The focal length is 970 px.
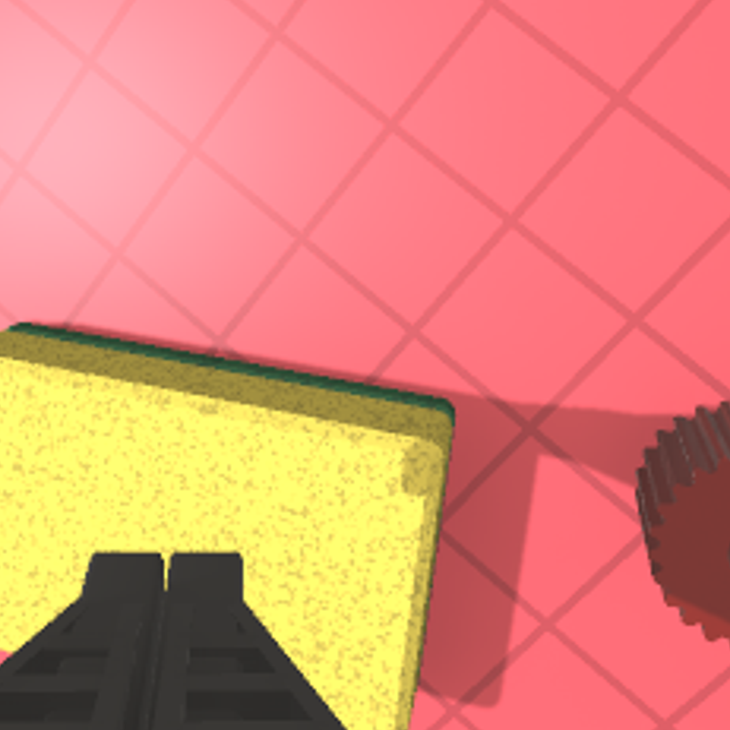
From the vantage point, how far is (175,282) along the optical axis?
181mm

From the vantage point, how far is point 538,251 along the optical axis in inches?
6.60

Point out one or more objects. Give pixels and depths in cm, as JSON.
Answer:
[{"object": "sponge", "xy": [200, 475], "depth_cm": 16.4}]

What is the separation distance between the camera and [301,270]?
176mm

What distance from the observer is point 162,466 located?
164 millimetres

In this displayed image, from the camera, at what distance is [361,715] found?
0.170 m
